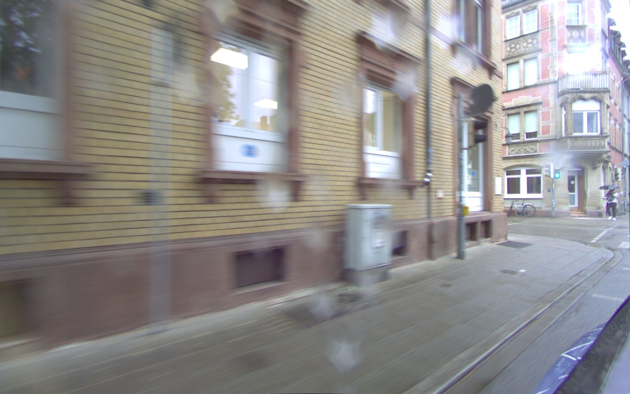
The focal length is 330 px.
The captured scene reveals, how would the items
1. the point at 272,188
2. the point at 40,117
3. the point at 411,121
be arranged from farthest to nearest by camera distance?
the point at 411,121
the point at 272,188
the point at 40,117

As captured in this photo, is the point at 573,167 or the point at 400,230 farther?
the point at 573,167

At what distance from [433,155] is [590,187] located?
19.0 meters

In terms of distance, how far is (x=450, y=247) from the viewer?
7333 mm

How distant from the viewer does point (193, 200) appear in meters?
3.77

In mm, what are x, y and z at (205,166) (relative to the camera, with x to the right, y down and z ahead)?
(-1219, -298, 3778)

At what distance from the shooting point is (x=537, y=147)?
807 inches

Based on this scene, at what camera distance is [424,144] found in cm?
698

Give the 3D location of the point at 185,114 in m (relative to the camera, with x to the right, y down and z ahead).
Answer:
(-1.43, -0.86, 3.71)

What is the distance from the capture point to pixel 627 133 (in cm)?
2691

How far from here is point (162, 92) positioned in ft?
10.9

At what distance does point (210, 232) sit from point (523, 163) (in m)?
22.9

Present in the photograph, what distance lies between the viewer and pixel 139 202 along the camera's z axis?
339 centimetres

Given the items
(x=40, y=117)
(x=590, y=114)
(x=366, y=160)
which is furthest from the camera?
(x=590, y=114)

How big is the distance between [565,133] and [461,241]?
18007 mm

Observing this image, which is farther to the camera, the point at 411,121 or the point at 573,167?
the point at 573,167

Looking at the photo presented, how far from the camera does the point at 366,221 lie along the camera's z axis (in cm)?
500

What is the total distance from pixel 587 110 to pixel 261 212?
2293 centimetres

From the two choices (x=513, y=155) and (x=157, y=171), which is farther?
(x=513, y=155)

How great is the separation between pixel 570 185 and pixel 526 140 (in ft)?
11.7

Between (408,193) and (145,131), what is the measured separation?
16.1 ft

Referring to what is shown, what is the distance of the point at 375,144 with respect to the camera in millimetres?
6326

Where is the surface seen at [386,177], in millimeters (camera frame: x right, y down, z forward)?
(1349, -267, 5829)
